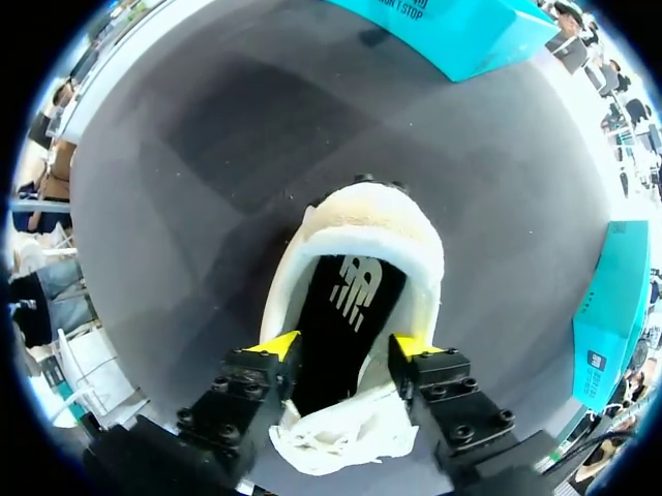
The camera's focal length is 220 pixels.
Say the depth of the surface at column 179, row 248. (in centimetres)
It's 17.7 centimetres away.
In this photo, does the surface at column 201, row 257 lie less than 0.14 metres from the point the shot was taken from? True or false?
false
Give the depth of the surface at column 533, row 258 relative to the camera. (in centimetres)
19.2 centimetres.
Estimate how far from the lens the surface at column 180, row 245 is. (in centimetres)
Roughly 17.7 centimetres from the viewpoint.
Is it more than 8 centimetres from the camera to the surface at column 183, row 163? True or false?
true
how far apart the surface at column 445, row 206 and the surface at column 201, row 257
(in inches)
Somewhere around 9.4 inches.
